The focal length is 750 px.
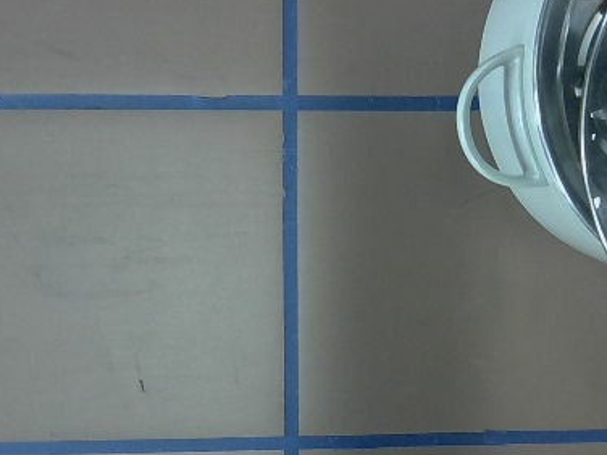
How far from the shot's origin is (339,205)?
1.663 ft

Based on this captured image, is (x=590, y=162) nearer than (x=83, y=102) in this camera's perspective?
Yes

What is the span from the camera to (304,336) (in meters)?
0.523

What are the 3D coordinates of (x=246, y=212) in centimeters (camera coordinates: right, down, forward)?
(-3.8, -1.0, 50.9)

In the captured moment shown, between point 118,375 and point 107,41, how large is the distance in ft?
0.740

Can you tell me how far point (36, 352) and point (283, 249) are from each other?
0.601 feet

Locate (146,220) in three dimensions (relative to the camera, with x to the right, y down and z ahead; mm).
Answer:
(-105, -5, 511)

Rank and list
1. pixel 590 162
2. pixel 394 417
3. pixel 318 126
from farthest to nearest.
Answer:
pixel 394 417 > pixel 318 126 > pixel 590 162

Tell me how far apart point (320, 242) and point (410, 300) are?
75 millimetres

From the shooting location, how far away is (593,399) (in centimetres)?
52.7

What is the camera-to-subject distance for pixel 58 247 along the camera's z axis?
515 mm

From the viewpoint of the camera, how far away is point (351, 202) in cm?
50.7

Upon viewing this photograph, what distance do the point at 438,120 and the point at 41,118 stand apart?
261 millimetres

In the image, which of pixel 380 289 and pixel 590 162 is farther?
pixel 380 289

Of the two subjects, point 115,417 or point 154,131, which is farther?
point 115,417

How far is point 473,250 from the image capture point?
1.675ft

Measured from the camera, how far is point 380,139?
0.499 m

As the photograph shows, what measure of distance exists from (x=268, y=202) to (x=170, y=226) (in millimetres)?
68

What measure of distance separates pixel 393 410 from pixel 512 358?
92 millimetres

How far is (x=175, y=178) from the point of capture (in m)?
0.506

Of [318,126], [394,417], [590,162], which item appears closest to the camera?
[590,162]

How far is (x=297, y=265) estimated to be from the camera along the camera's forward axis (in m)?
0.514

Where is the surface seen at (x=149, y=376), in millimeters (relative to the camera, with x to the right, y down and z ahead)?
(-106, 103, 529)
